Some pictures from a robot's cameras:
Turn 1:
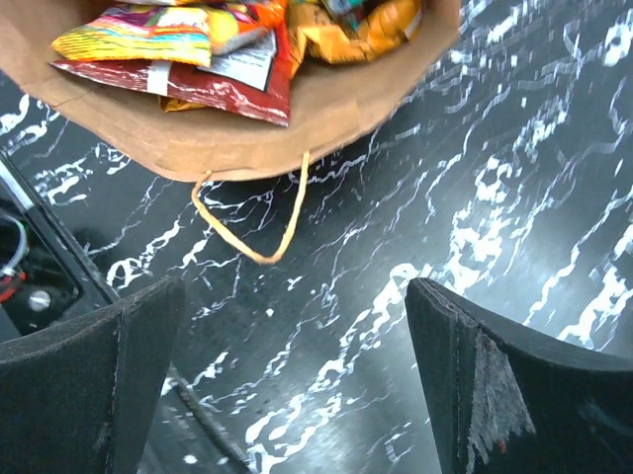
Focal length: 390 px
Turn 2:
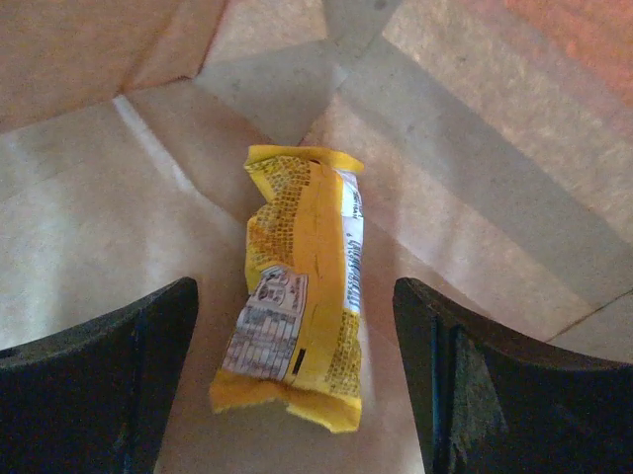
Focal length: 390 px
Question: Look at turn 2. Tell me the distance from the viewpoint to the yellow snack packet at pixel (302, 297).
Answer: 14.1 cm

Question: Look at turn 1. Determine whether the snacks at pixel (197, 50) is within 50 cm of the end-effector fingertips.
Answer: yep

